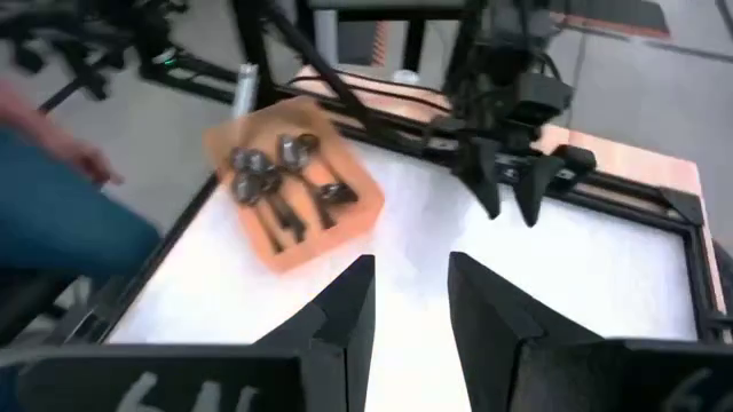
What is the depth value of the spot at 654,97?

2.04 meters

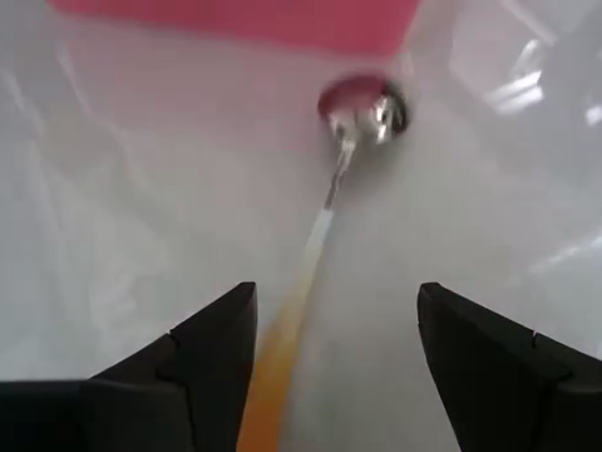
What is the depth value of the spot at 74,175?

0.14 meters

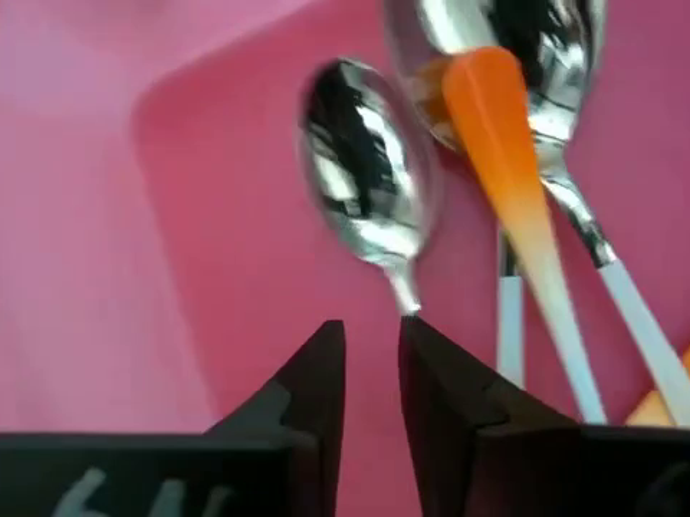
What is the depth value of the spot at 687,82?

0.11 meters

